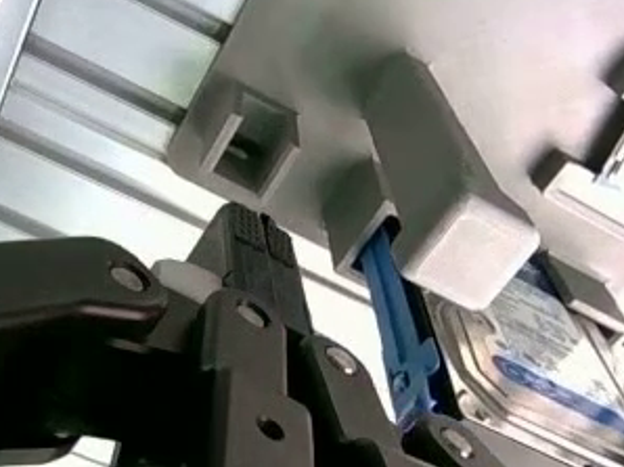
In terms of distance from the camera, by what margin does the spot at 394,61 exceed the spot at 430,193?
My estimate is 103 mm.
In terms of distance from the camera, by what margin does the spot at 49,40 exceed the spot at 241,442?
My estimate is 250 mm.
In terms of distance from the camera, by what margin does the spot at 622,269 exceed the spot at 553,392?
My estimate is 116 mm.
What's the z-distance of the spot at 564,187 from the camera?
Depth: 368 mm.
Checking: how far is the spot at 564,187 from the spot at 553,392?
I get 112 mm.
